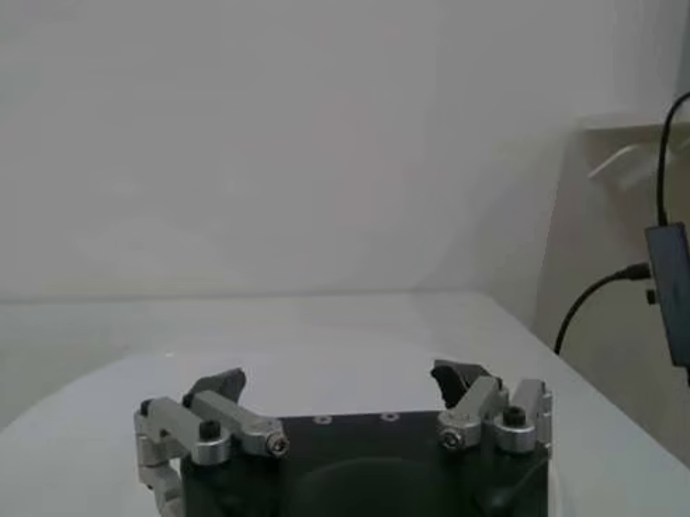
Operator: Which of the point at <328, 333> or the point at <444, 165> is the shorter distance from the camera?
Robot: That's the point at <328, 333>.
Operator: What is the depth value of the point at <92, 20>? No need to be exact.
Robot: Approximately 51 centimetres.
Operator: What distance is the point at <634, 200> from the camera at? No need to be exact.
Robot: Close to 57 centimetres.
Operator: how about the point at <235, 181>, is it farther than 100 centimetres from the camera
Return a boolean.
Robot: False
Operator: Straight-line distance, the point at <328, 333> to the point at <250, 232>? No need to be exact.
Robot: That's roughly 19 centimetres.
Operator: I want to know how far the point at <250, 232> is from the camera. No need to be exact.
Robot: Around 60 centimetres.
